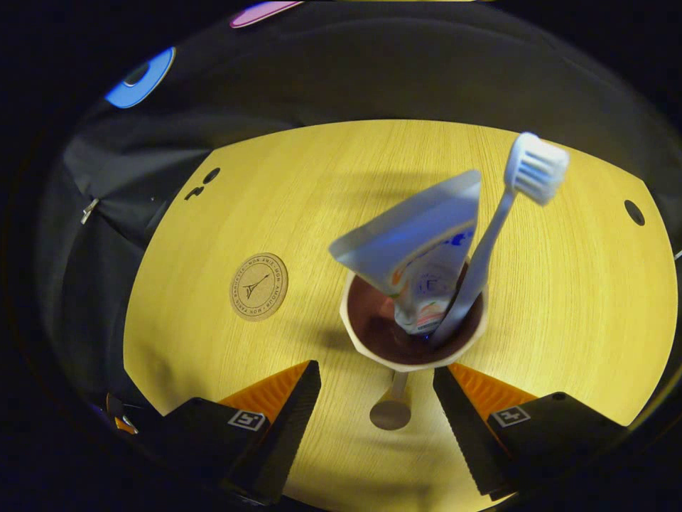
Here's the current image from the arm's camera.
(1) How much more distant from the viewpoint is the spot at pixel (453, 163) than the wooden desktop @ (556, 298)?
Solution: roughly 11.4 cm
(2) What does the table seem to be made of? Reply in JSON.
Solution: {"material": "wood"}
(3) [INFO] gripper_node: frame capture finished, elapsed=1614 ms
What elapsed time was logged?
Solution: The logged elapsed time was 1614 ms.
(4) What is the distance between the camera and the coaster @ (258, 286)?
Solution: roughly 28.3 cm
(5) Checking: how far is the coaster @ (258, 286) from the wooden desktop @ (556, 298)?
Solution: roughly 35.6 cm
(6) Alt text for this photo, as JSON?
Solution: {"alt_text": "A gripper over a wooden table, facing a cup that holds a toothbrush and a toothpaste-like tube, with a round coaster nearby."}
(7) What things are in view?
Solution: A toothbrush and a tube in a cup, a round coaster, a wooden table, dark fabric and the gripper's two fingers are in view.
